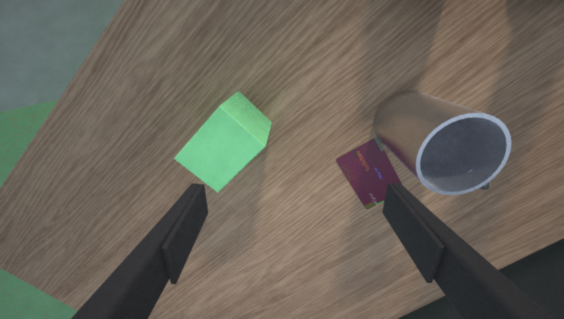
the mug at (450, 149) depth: 9.1 in
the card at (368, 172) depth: 11.8 in
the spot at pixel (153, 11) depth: 9.4 in
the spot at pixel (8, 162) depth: 44.3 in
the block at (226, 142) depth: 8.2 in
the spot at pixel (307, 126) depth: 11.0 in
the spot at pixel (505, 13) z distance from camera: 9.0 in
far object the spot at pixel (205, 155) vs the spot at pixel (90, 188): the spot at pixel (90, 188)
